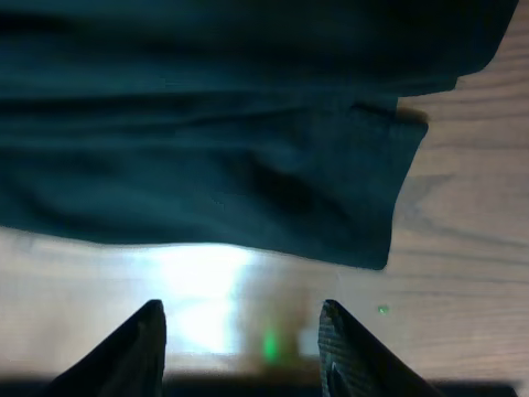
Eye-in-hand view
> What offset, measured in the gripper's frame, separates the fingertips from the black garment at x=153, y=121? Answer in a sentence.
Seen from the gripper's frame, the fingertips reach the black garment at x=153, y=121 by moving 4.4 centimetres left, 3.1 centimetres up and 10.4 centimetres forward.
